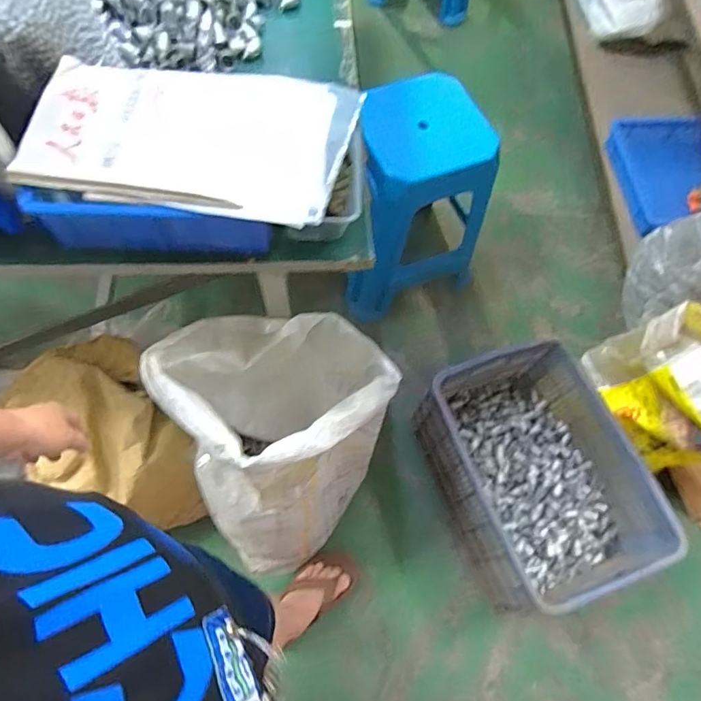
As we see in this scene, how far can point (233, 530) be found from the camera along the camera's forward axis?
3.012ft

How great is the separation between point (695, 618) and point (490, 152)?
3.865 ft

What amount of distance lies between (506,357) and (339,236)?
627mm

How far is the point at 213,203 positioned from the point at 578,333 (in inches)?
48.52

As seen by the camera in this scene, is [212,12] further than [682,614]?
No

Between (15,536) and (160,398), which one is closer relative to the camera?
(15,536)

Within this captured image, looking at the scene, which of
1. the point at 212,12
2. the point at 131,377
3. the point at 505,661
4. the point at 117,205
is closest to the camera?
the point at 117,205

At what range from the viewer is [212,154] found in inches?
23.10

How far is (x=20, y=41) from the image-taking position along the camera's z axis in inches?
23.76

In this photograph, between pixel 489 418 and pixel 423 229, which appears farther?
pixel 423 229

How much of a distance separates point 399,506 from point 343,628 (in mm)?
322

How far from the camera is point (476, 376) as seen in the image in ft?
3.793

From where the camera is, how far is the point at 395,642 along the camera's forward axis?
43.02 inches

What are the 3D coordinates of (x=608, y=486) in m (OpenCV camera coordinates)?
(0.596, 0.317, 1.128)

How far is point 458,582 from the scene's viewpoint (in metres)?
1.135

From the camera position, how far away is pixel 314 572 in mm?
1071

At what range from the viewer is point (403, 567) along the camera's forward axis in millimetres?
1178

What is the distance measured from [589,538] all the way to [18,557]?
118.9 cm

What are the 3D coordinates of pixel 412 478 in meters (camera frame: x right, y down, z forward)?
(0.161, 0.340, 1.261)

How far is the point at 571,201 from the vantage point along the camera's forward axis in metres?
1.657

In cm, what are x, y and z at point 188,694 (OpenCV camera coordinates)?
(-6.0, 12.7, 16.8)

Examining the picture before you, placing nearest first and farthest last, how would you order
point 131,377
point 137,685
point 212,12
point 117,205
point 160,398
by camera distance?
point 137,685 → point 117,205 → point 160,398 → point 212,12 → point 131,377

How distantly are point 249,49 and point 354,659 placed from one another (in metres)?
1.219
